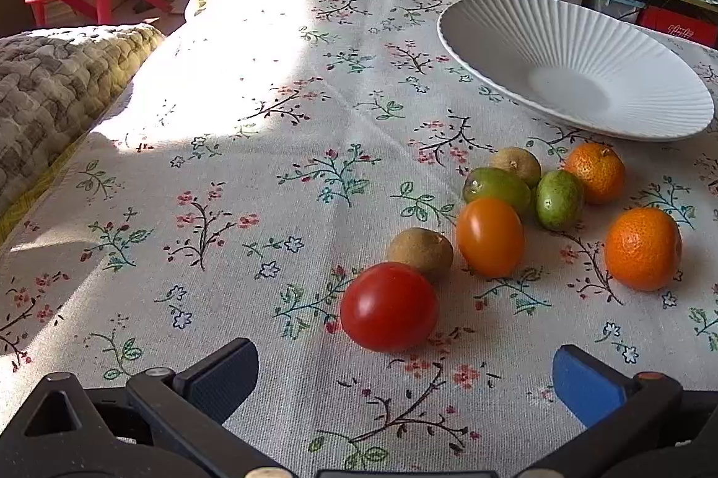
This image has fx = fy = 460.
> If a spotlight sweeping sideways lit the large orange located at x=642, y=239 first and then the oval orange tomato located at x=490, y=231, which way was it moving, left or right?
Left.
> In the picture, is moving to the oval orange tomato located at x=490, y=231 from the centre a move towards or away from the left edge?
Away from.
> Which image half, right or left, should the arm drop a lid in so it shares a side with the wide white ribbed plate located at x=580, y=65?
Right.
